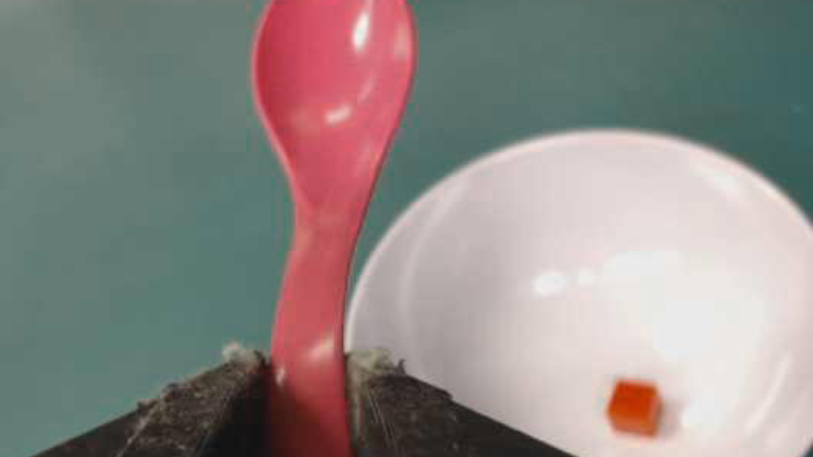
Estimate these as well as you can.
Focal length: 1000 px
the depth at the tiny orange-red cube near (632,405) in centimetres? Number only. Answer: 35
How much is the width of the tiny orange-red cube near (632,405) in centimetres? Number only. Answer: 2
